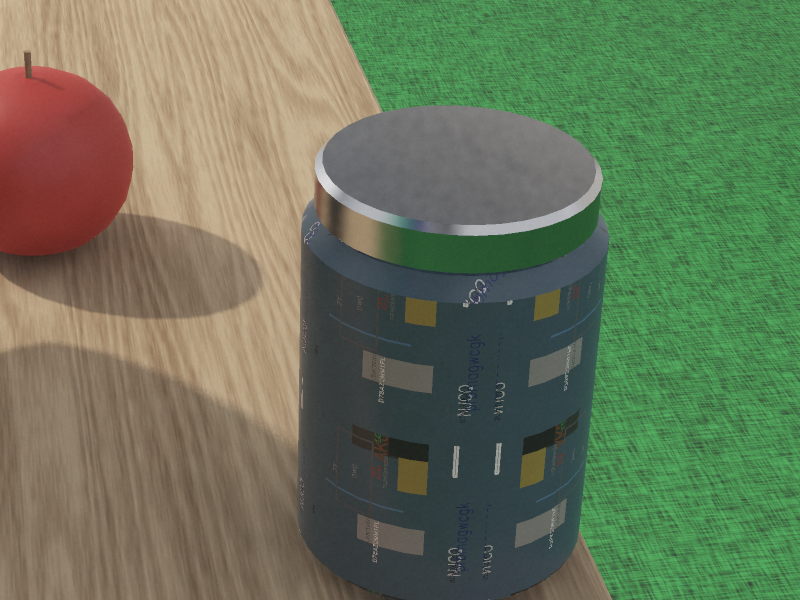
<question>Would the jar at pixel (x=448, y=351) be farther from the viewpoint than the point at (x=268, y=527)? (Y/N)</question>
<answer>N</answer>
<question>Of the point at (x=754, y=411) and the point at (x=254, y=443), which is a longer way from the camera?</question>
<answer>The point at (x=754, y=411)</answer>
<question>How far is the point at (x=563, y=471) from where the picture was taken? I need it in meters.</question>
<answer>About 0.547m</answer>
